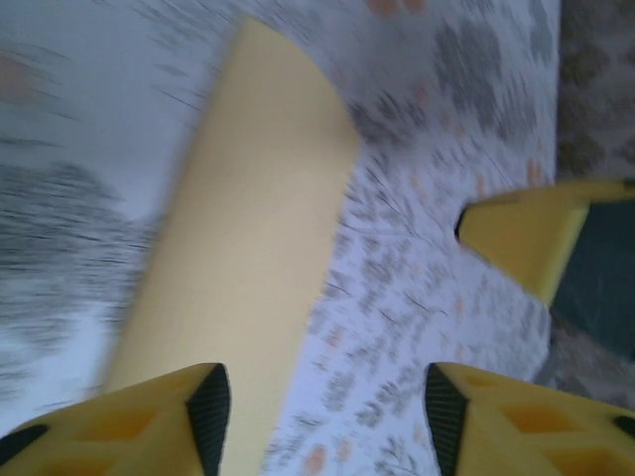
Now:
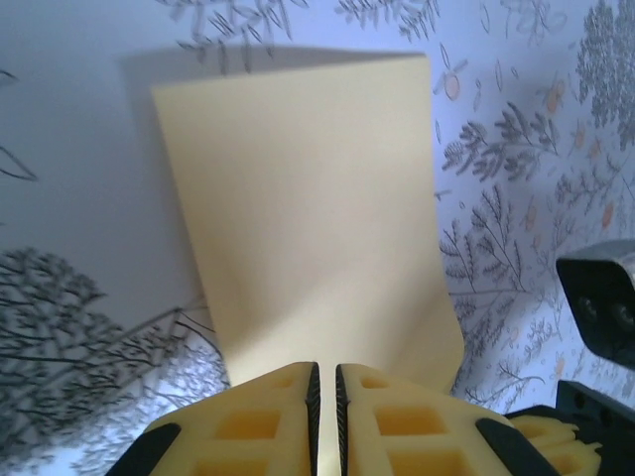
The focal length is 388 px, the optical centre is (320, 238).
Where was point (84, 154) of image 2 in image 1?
[103, 106]
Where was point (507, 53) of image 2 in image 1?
[378, 57]
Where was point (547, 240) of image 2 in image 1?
[430, 198]
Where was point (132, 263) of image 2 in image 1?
[133, 179]
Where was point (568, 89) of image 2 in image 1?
[430, 85]
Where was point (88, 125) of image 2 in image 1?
[105, 89]
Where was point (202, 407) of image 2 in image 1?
on the gripper
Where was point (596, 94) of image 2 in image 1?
[454, 90]
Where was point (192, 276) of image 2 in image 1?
[172, 192]
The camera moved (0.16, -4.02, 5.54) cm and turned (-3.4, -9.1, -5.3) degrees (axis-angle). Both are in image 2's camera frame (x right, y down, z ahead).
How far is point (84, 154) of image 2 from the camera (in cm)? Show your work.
In image 1: (103, 106)
Lens distortion: small
Corrected for the turn = (103, 106) rotated by (3.4, 9.1, 5.3) degrees = (187, 74)
Parallax in x = 187 - 84 = 103 px
Pixels from centre = 187 - 320 = -133 px
Depth = (focal length · move right - pixels from centre · move ahead) / parallax = (388 · 0.16 - (-133) · 5.54) / 103 = (62.08 - (-736.82)) / 103 = 798.9 / 103 = 7.8 cm
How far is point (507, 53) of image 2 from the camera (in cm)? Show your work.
In image 1: (378, 57)
Lens distortion: small
Corrected for the turn = (378, 57) rotated by (3.4, 9.1, 5.3) degrees = (465, 29)
Parallax in x = 465 - 507 = -42 px
Pixels from centre = 465 - 320 = 145 px
Depth = (focal length · move right - pixels from centre · move ahead) / parallax = (388 · 0.16 - 145 · 5.54) / (-42) = (62.08 - 803.3) / (-42) = -741.22 / (-42) = 17.6 cm
